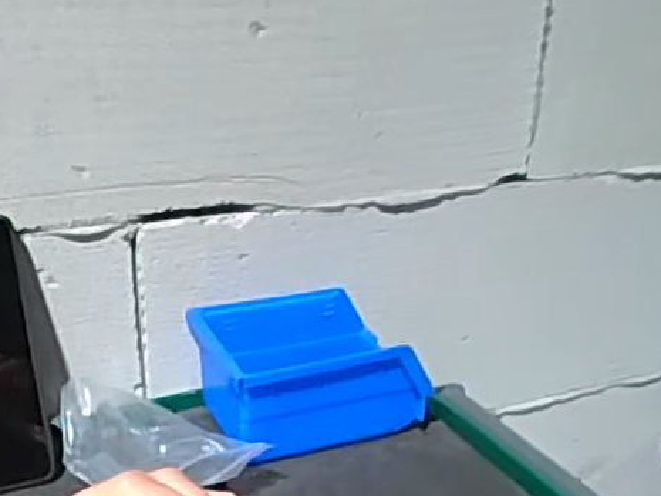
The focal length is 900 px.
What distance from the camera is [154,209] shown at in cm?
57.8

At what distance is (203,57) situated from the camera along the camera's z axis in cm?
56.8

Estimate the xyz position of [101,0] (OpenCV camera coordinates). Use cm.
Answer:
(-13.0, -13.7, 52.8)

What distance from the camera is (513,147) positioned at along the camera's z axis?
698mm

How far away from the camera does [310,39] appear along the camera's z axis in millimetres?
593

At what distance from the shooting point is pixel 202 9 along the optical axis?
55.8 cm

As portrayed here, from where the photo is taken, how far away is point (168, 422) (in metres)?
0.558

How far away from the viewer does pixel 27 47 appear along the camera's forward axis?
51.9 centimetres

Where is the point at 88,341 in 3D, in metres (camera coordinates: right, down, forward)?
(-0.160, 0.063, 0.582)

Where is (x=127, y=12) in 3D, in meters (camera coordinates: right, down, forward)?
(-0.118, -0.133, 0.537)

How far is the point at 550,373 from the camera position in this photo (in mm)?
798

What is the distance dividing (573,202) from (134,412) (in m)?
0.398

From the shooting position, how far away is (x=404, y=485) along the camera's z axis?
1.782ft
